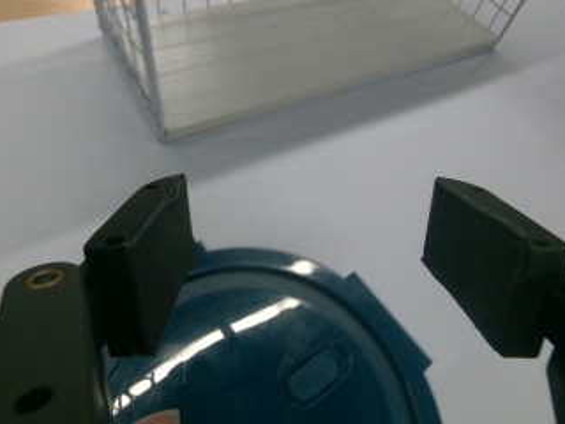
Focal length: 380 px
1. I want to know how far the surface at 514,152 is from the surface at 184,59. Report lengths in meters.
0.310 meters
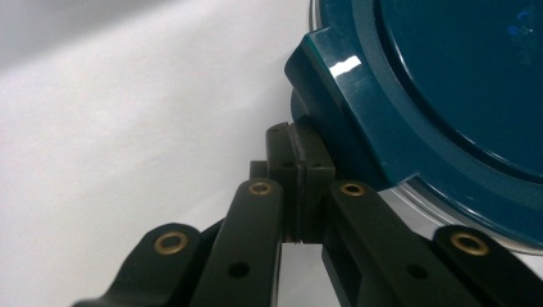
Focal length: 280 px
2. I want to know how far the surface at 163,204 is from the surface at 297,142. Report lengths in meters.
0.075 meters
